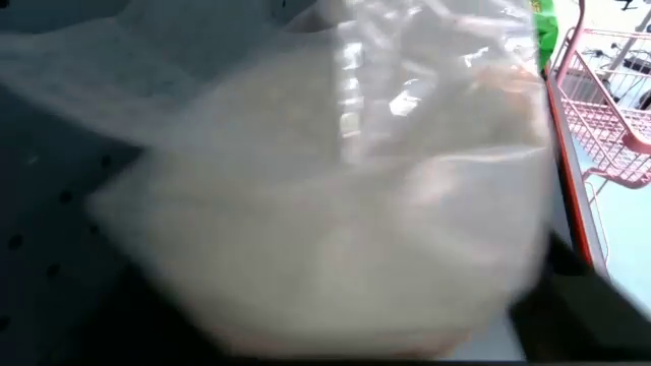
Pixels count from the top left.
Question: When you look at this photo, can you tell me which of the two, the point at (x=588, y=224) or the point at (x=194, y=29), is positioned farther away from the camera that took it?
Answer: the point at (x=588, y=224)

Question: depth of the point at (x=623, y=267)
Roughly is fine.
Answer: 1.28 m

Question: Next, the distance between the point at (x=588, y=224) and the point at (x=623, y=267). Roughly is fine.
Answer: 1.37 m

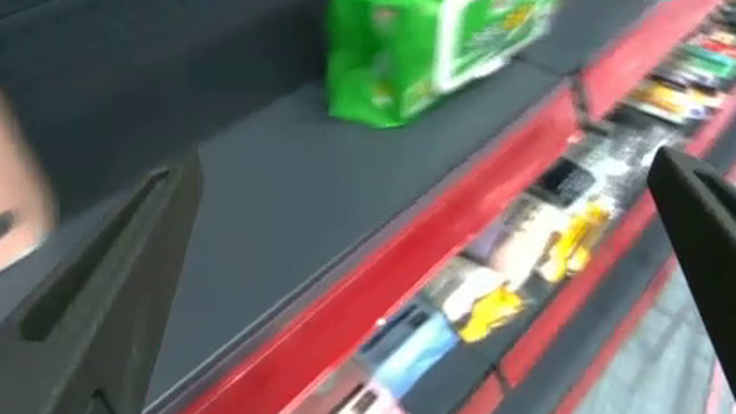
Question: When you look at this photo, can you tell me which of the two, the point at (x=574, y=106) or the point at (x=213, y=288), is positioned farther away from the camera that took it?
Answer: the point at (x=574, y=106)

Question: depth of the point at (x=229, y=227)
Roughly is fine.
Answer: 0.33 m

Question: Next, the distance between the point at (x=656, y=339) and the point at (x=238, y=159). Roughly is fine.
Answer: 1.20 m

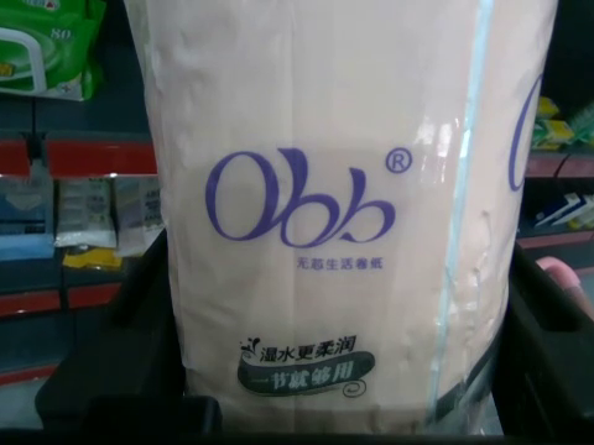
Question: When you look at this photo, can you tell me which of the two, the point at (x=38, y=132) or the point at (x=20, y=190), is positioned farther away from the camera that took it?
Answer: the point at (x=20, y=190)

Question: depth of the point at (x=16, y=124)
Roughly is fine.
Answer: 0.39 m

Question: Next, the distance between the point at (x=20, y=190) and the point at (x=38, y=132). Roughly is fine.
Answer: 0.41 m

